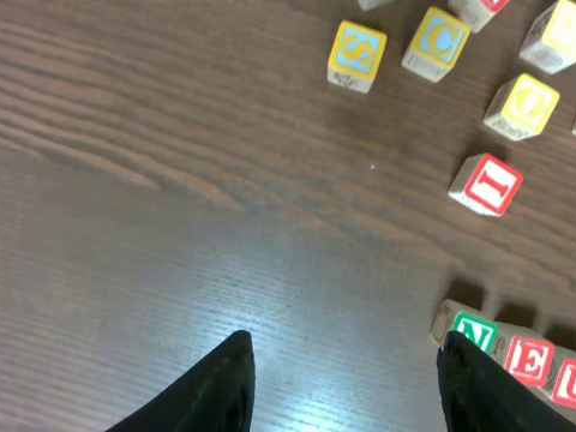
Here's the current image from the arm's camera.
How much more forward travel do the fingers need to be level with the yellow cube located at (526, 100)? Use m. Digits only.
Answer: 0.181
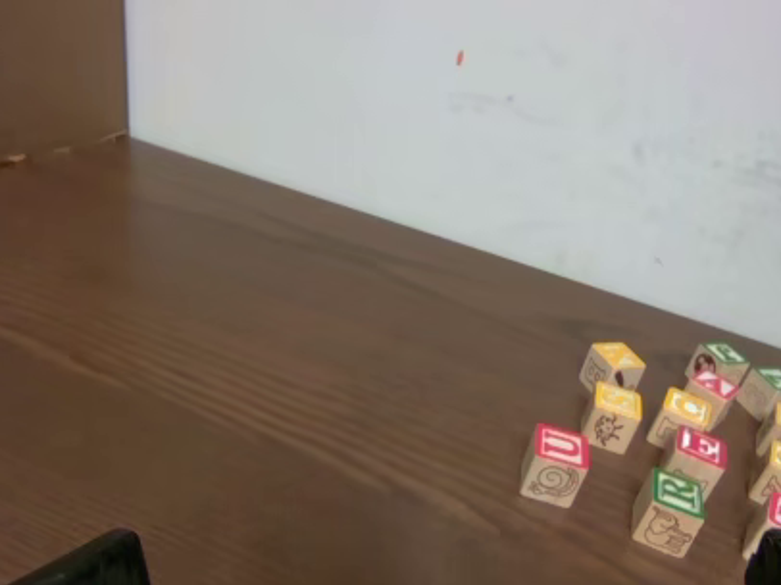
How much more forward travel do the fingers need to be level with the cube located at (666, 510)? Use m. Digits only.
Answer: 0.182
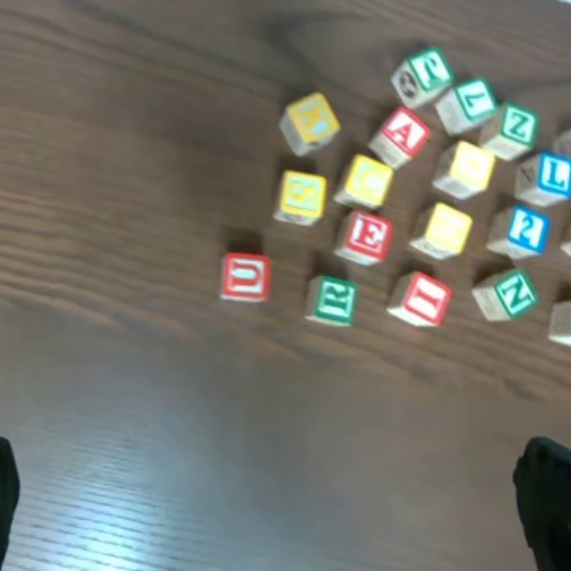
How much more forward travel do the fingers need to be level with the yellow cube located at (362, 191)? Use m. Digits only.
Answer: 0.297
